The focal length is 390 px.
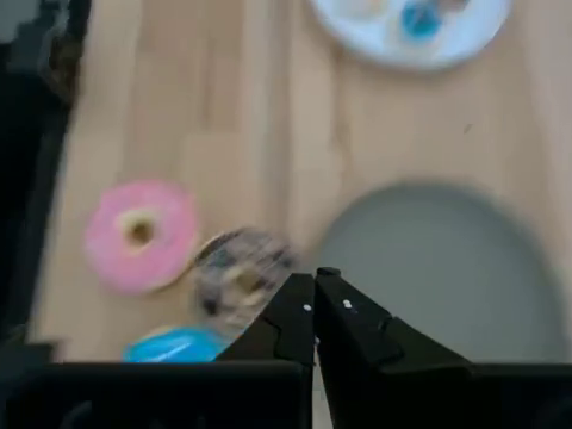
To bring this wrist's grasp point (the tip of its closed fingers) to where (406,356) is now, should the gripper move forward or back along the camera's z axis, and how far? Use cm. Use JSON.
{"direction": "back", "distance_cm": 4.9}

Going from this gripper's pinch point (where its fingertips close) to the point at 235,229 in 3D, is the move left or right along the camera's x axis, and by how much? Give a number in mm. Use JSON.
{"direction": "left", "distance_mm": 47}

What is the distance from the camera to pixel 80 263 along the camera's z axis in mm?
285

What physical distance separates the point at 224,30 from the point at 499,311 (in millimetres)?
334

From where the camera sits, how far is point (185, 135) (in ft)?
1.056

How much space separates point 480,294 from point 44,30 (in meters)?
0.386

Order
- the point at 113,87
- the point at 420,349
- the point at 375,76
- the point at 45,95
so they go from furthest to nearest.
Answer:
1. the point at 375,76
2. the point at 113,87
3. the point at 45,95
4. the point at 420,349

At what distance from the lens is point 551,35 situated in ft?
1.283

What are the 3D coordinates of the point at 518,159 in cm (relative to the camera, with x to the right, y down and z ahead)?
(20.6, -4.9, 34.5)

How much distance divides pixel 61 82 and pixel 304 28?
8.60 inches

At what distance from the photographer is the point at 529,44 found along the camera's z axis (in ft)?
1.261

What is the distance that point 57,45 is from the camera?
29.2 centimetres

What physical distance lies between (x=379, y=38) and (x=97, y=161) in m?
0.277

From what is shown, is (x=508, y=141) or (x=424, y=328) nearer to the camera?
(x=424, y=328)

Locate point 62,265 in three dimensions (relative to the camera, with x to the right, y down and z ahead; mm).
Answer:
(-168, 38, 284)

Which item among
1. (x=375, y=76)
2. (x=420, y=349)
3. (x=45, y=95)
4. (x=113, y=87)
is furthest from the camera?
(x=375, y=76)

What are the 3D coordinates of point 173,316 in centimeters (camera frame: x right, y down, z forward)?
(-8.3, 7.5, 28.1)

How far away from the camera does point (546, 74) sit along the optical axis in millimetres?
376

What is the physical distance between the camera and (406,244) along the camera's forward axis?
1.010 ft

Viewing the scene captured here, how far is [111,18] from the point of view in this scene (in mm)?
347

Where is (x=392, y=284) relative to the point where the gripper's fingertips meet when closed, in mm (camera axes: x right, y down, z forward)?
(75, 35, 190)

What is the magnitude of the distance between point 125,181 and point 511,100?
0.353 m

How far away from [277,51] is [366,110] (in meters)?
0.098

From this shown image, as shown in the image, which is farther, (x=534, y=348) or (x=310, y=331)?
(x=534, y=348)

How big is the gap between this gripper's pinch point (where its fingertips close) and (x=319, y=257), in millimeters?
191

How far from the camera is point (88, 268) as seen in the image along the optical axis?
0.935ft

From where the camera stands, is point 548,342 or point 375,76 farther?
point 375,76
